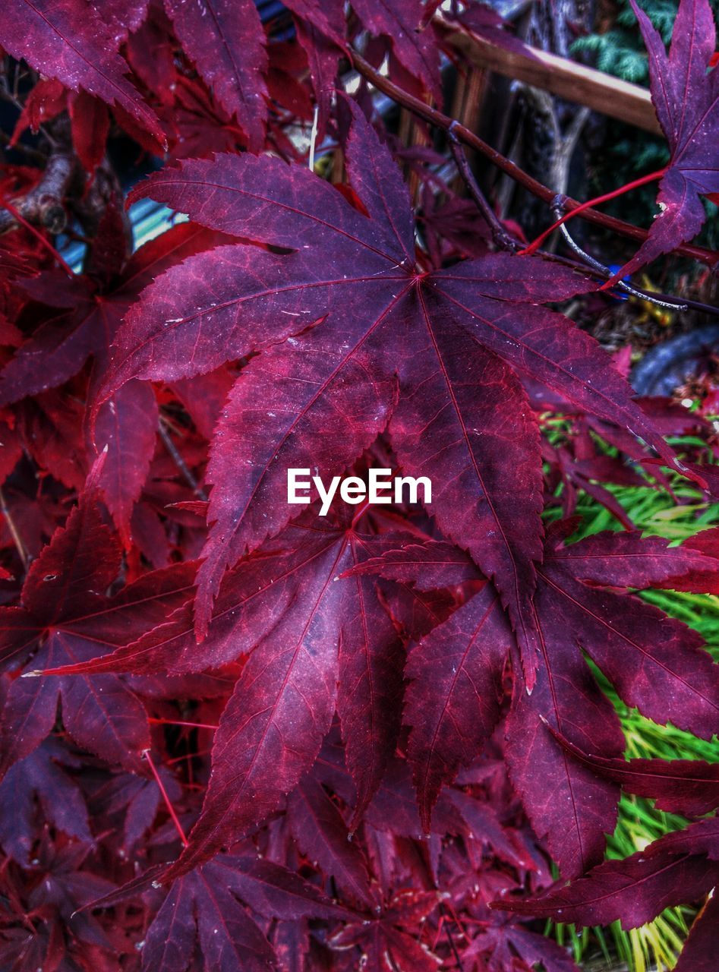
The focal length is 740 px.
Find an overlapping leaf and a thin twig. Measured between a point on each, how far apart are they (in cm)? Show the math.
Overlapping leaf: pixel (364, 360), depth ≈ 11.9 cm
Thin twig: pixel (608, 271), depth ≈ 12.5 cm
Difference across the image ≈ 4.4 cm
Depth difference = 12.5 − 11.9 = 0.6 cm
Distance = √(difference across the image² + depth difference²) = √(4.4² + 0.6²) = 4.4 cm
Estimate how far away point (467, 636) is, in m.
0.117
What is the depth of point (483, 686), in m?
0.116
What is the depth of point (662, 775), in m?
0.116
